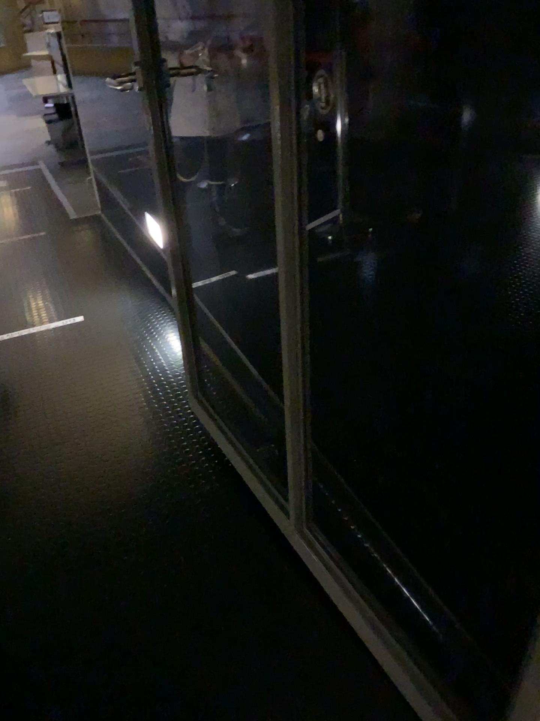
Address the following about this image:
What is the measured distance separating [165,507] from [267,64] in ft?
4.10

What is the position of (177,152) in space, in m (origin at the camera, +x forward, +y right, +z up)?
(1.41, -0.22, 0.47)

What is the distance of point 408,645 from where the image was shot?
1212 millimetres

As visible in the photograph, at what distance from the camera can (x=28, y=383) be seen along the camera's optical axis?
2.45m

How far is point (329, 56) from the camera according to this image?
2.96 ft

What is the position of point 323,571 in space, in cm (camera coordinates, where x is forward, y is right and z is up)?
(142, 13, -52)

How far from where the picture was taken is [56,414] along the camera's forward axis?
223 cm

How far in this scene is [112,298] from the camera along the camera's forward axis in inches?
124

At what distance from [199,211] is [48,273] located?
7.79 ft

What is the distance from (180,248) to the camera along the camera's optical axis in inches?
64.3

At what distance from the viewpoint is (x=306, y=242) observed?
3.44 feet

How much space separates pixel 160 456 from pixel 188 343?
382 millimetres

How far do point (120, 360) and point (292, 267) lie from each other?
163cm

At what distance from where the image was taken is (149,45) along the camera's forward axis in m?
1.44

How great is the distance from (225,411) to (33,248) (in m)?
2.68

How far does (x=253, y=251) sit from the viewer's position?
1.26 m

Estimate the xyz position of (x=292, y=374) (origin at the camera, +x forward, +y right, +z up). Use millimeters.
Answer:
(1243, 49, -45)
